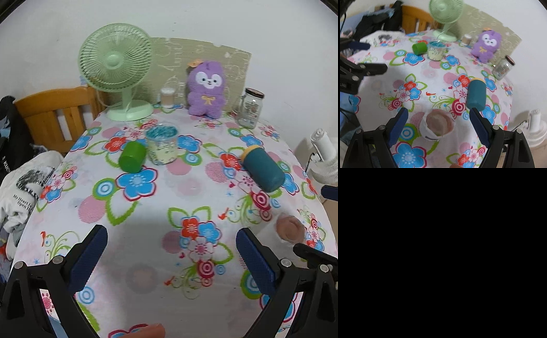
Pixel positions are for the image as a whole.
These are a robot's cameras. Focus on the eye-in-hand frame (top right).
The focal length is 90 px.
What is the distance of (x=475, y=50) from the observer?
0.506 meters

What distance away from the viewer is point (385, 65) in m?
0.116

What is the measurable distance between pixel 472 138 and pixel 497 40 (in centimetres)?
52.9

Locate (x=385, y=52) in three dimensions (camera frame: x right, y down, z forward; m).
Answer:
(-0.254, -0.142, 0.324)

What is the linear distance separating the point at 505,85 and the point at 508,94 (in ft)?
0.195

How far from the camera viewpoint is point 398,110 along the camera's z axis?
21.3 cm

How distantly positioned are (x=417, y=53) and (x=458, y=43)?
0.340 m

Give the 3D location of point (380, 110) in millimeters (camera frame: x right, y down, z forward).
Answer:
(-170, 71, 193)

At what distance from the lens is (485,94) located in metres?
0.278

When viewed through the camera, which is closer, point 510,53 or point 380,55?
point 380,55

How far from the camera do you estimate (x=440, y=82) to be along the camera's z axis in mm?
318

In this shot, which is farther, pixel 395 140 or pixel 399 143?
pixel 399 143

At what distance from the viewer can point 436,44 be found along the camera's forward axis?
14.62 inches

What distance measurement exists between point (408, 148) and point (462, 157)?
0.483 ft

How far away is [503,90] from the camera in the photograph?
1.386ft

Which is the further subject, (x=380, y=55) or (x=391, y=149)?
(x=380, y=55)

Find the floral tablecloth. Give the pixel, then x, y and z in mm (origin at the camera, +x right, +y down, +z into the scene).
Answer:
[433, 75], at (-37, -29, 324)

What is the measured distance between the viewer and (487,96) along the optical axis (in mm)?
351
